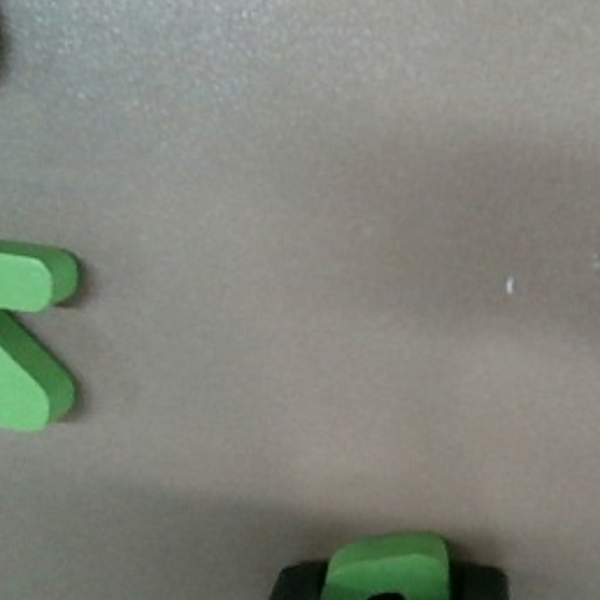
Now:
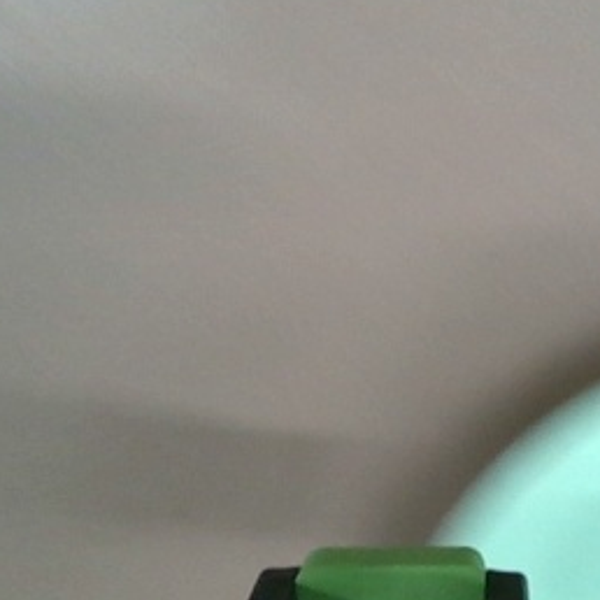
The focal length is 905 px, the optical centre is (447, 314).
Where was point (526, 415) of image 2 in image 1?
out of view
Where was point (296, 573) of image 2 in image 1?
on the gripper
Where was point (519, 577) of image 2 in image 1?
on the gripper
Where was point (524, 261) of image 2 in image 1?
out of view
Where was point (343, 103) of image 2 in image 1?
out of view
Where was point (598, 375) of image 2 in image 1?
out of view
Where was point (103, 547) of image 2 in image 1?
out of view
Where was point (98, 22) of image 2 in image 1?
out of view
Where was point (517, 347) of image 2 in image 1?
out of view
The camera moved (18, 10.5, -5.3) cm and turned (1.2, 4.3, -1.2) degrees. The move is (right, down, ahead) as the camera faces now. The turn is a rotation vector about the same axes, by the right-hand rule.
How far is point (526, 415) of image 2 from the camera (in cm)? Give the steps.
In image 1: out of view, so can't triangulate
Estimated depth ≈ 23.1 cm
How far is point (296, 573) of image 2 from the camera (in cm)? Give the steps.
In image 1: it moves with the camera, so can't triangulate
Estimated depth ≈ 15.9 cm
